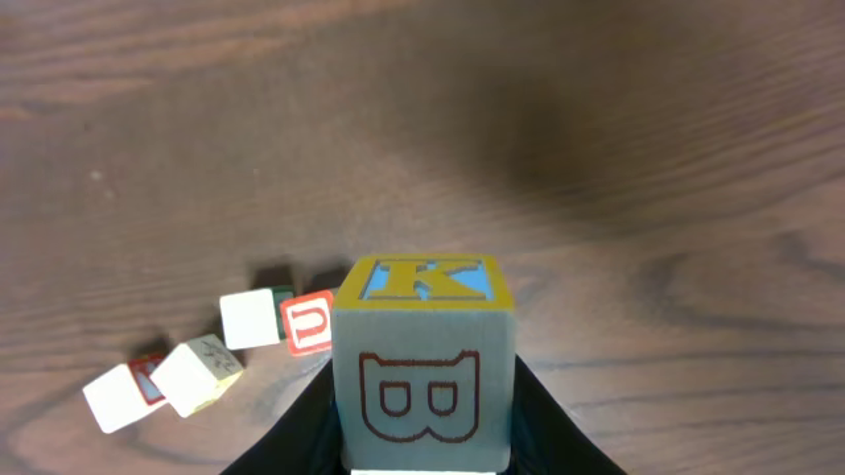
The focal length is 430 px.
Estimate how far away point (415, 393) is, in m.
0.074
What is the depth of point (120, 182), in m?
0.285
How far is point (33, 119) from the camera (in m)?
0.298
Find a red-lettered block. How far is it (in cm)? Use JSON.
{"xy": [306, 310], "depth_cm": 22.9}
